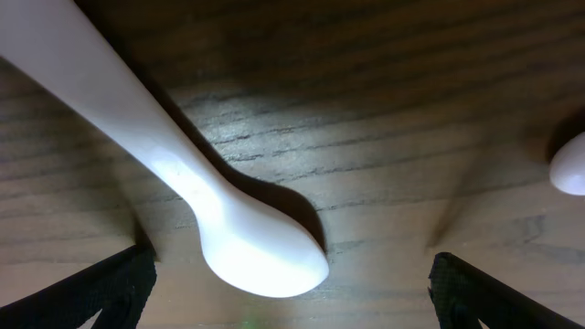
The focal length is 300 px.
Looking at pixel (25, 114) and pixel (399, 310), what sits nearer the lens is pixel (25, 114).
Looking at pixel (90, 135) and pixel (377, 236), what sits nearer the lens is pixel (90, 135).
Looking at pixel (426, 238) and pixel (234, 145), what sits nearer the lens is pixel (234, 145).
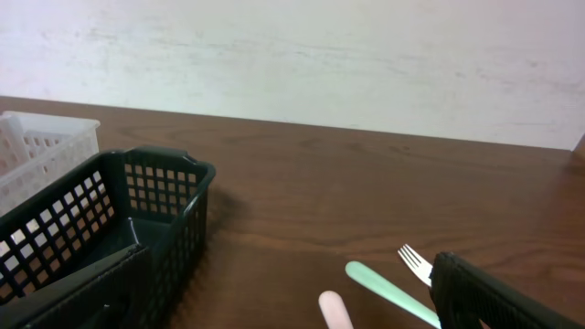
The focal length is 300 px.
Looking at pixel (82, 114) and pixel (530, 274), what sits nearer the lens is pixel (530, 274).
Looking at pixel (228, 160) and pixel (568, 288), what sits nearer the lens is pixel (568, 288).
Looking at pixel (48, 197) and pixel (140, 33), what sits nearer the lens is pixel (48, 197).
